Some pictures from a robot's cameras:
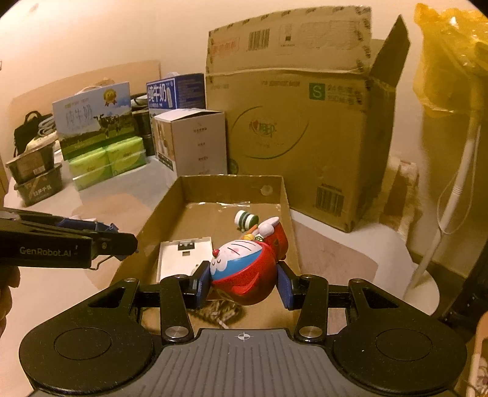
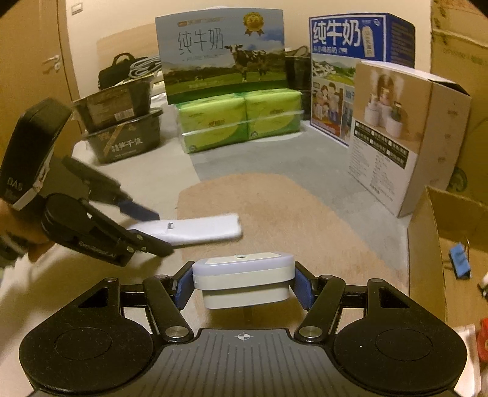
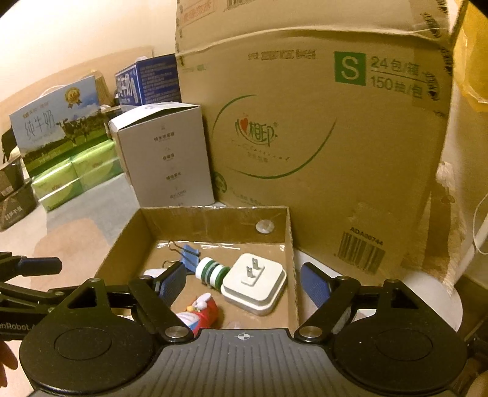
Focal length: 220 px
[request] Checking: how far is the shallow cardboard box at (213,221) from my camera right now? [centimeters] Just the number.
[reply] 30.9
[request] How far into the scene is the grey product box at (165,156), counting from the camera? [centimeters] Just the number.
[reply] 32.2
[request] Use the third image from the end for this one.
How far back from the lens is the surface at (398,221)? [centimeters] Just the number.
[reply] 40.1
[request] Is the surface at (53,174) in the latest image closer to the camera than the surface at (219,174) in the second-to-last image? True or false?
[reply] false
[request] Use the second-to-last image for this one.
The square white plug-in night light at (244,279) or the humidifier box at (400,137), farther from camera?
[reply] humidifier box
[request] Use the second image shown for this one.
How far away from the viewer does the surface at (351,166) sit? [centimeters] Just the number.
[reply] 32.6
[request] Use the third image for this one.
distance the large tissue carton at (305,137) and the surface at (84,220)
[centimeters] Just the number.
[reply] 45.5
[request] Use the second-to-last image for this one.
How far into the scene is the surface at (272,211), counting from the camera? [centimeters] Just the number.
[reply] 28.2
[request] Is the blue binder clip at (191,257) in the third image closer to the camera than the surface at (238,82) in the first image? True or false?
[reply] true
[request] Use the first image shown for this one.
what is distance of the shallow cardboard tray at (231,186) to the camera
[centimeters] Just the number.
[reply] 46.2
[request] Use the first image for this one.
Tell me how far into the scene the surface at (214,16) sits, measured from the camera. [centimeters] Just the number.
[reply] 104.0
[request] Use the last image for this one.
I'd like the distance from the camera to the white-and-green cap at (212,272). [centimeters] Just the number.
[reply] 25.7
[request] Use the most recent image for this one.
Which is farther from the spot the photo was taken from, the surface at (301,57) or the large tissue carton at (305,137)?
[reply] large tissue carton at (305,137)
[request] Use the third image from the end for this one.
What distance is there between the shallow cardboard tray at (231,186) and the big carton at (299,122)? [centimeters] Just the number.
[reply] 18.4
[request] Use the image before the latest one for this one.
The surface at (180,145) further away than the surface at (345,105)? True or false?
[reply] true
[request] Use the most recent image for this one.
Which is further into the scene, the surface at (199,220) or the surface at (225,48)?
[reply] surface at (199,220)
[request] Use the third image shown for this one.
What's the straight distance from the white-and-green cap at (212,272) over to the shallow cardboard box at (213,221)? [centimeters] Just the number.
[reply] 7.7
